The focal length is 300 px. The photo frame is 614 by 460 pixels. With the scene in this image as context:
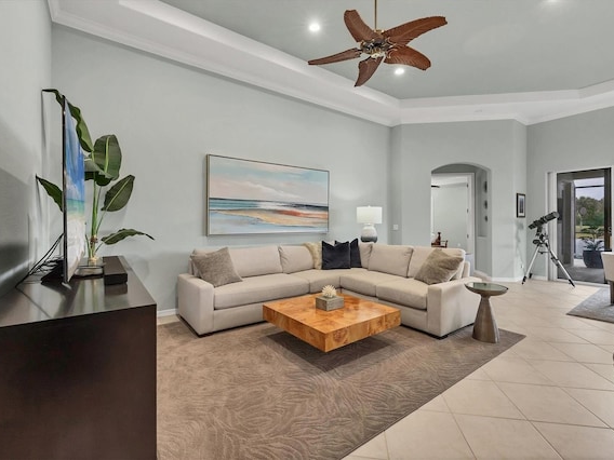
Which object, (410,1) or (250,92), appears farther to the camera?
(250,92)

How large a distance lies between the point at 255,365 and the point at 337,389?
2.43 ft

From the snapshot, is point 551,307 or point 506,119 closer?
point 551,307

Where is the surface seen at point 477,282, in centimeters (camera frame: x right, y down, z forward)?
(188, 58, 339)

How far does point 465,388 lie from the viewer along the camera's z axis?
2.29m

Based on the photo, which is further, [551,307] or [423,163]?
[423,163]

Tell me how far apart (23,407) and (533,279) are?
7992mm

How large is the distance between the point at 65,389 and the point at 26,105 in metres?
2.03

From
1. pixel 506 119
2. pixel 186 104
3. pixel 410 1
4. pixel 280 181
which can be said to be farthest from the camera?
pixel 506 119

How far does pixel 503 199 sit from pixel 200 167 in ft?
19.3

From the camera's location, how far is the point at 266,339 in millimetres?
3089

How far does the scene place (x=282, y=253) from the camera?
4.56 meters

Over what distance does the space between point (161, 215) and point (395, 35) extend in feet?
10.4

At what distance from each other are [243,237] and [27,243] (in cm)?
268

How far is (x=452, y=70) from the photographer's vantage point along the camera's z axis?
4823 mm

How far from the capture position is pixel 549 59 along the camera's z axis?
4527 millimetres

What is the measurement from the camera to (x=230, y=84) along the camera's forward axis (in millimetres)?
4317

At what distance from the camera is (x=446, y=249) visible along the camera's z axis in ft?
12.2

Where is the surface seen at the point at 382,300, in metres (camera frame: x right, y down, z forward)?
(0.92, 0.87, 3.76)

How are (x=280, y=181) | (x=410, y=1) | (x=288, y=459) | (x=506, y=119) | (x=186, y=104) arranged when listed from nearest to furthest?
(x=288, y=459), (x=410, y=1), (x=186, y=104), (x=280, y=181), (x=506, y=119)

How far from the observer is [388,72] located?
4.86 metres

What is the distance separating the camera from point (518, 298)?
16.2 feet

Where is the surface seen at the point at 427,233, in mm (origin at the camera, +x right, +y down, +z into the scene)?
(2496, 80, 6347)
